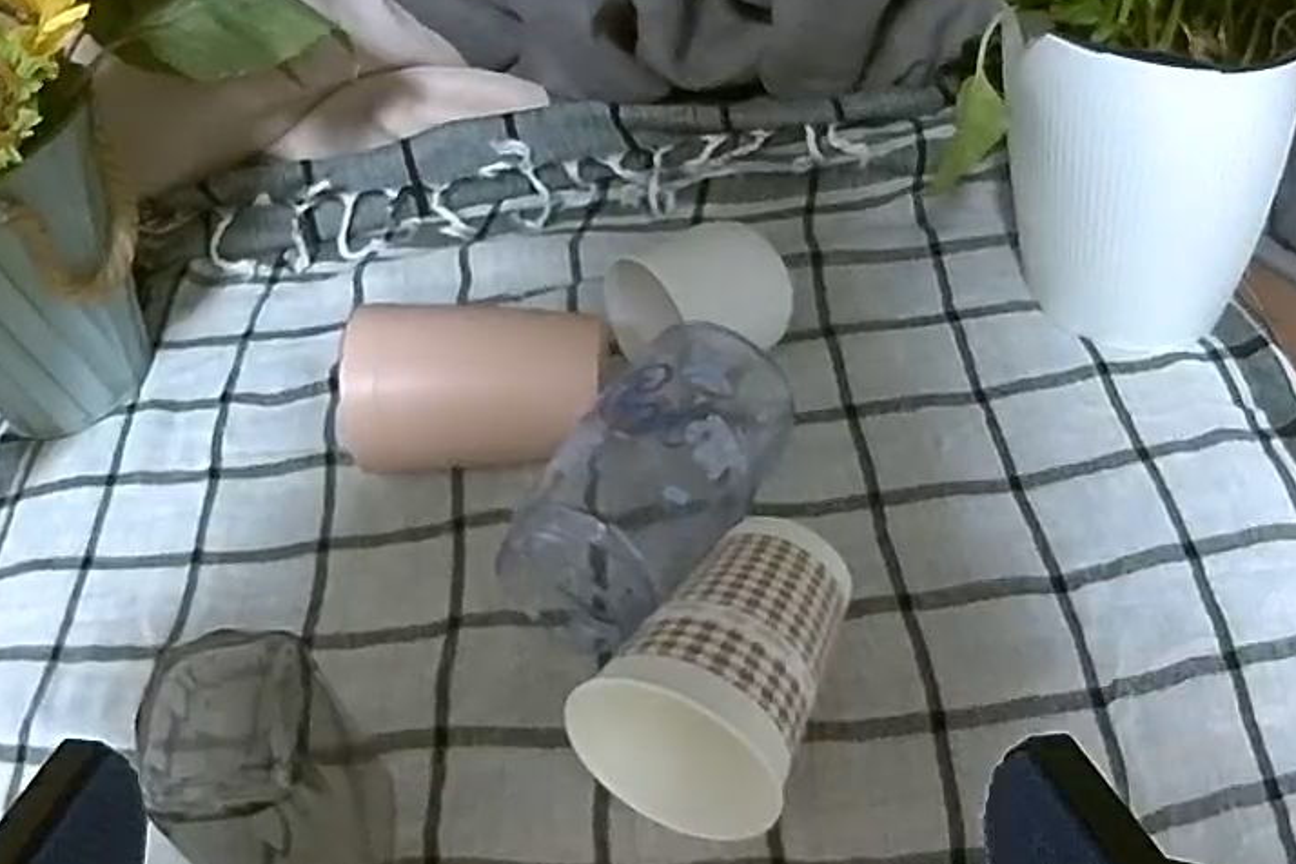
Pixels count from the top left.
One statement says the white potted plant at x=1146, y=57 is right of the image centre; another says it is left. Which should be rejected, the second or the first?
the second
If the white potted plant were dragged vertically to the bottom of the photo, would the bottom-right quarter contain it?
yes
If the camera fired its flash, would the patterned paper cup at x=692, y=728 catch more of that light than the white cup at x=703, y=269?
yes
